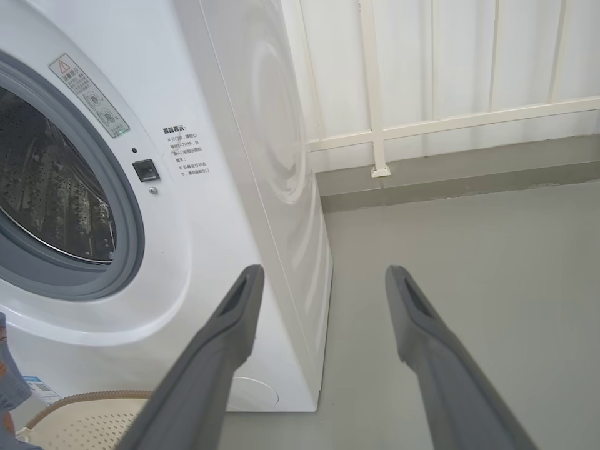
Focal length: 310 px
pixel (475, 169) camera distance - 93.9 centimetres
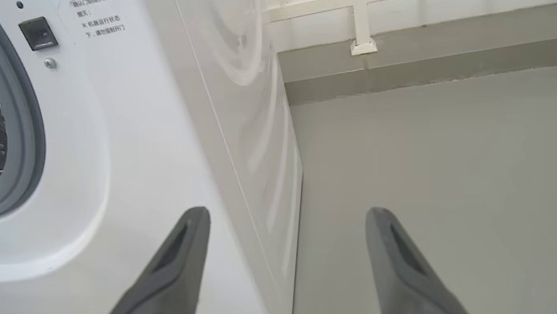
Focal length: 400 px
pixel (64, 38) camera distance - 27.6 centimetres
